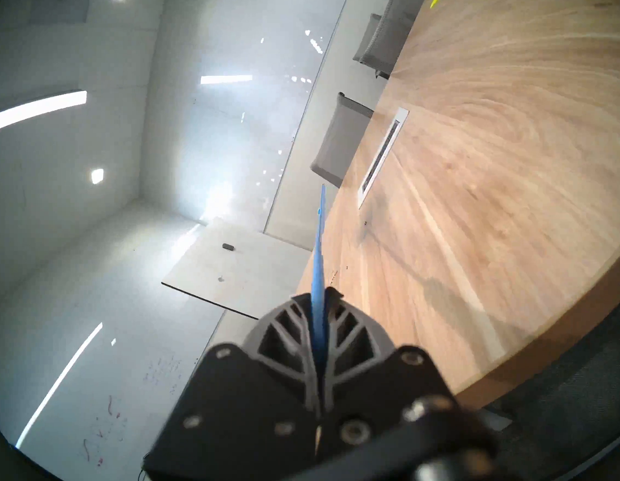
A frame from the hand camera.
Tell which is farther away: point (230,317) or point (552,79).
point (230,317)
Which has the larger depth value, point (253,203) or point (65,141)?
point (253,203)
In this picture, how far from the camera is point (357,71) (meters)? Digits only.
2.47
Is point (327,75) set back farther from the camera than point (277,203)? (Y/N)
N
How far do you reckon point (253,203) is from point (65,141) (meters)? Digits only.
2.10
